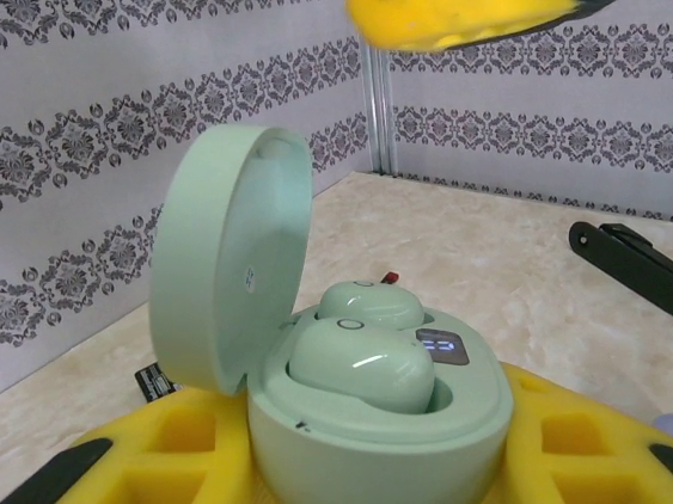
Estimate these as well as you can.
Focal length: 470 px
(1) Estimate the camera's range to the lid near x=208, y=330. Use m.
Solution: Roughly 0.054 m from the viewpoint.
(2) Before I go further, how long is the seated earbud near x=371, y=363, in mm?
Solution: I'd guess 21 mm.
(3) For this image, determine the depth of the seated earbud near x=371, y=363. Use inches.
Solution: Somewhere near 2.5 in.
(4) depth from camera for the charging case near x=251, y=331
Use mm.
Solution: Somewhere near 74 mm.
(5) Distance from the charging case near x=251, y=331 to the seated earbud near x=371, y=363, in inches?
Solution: Estimated: 0.9 in.
